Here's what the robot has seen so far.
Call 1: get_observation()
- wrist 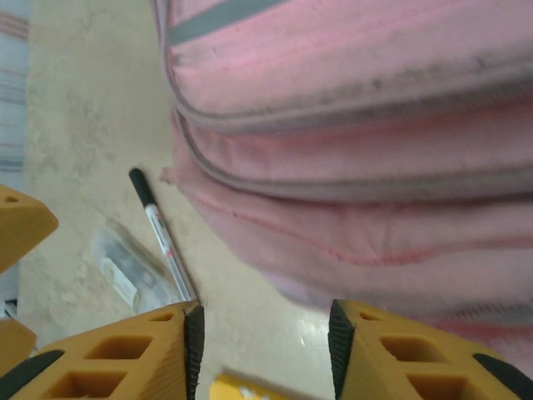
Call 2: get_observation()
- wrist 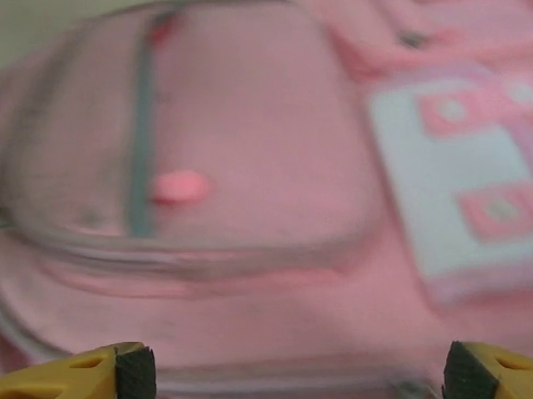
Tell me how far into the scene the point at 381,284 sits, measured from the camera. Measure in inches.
6.9 inches
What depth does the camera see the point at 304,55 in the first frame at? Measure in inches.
4.9 inches
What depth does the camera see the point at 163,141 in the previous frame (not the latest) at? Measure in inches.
11.4 inches
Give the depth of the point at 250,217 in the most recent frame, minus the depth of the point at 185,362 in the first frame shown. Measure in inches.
4.4 inches
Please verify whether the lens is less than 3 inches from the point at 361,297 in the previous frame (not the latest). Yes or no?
no
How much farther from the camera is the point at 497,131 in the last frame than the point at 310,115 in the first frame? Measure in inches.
2.9 inches
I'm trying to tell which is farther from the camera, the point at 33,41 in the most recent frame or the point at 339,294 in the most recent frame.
the point at 33,41 in the most recent frame
